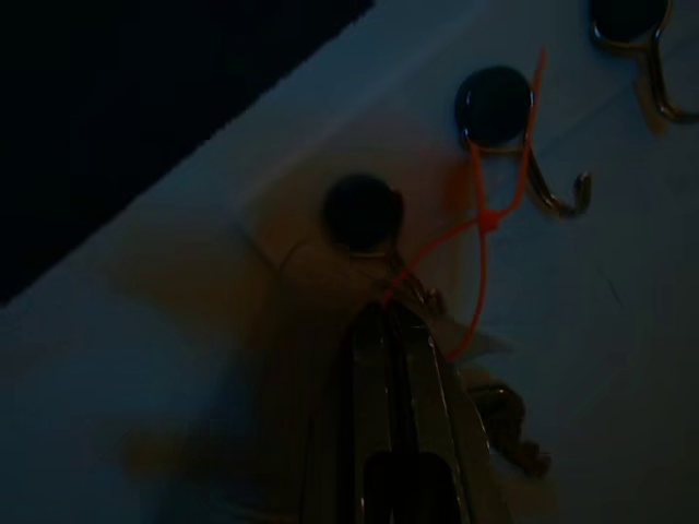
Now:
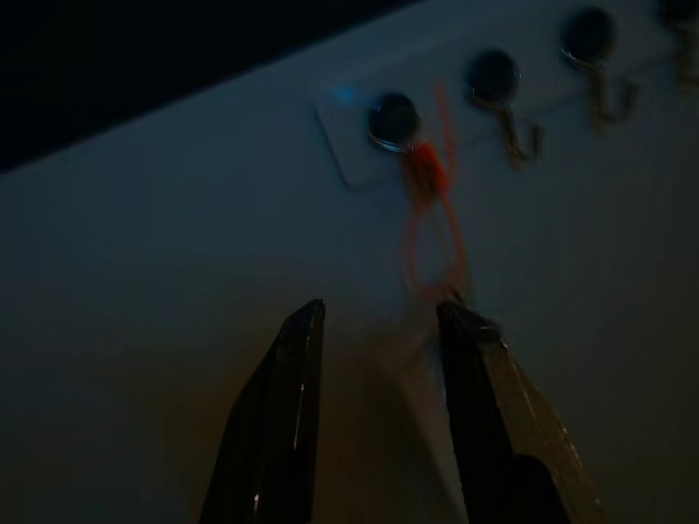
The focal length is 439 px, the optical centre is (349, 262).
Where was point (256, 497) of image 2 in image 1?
on the gripper
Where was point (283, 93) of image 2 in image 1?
[215, 230]
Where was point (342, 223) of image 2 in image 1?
hidden
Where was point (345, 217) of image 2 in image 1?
hidden
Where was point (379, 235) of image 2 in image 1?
hidden
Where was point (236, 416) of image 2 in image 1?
on the gripper
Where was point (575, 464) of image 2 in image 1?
on the gripper
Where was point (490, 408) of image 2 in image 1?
on the gripper
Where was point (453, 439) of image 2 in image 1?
on the gripper
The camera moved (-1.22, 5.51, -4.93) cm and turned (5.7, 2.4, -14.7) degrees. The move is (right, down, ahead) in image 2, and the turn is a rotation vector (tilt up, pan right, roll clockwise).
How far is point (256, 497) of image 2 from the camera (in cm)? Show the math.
Match in image 1: it moves with the camera, so can't triangulate
Estimated depth ≈ 6.2 cm
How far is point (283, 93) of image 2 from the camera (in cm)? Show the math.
Match in image 1: (215, 230)
Lens distortion: small
Without the rotation = (215, 230) rotated by (-5.7, -2.4, 14.7) degrees = (203, 238)
Shift in y = 238 − 93 = 145 px
Pixels from centre = 238 − 262 = -24 px
Depth = (focal length × move down − pixels from centre × move ahead) / shift = (439 × 5.51 − (-24) × (-4.93)) / 145 = (2418.89 − 118.32) / 145 = 2300.57 / 145 = 15.9 cm
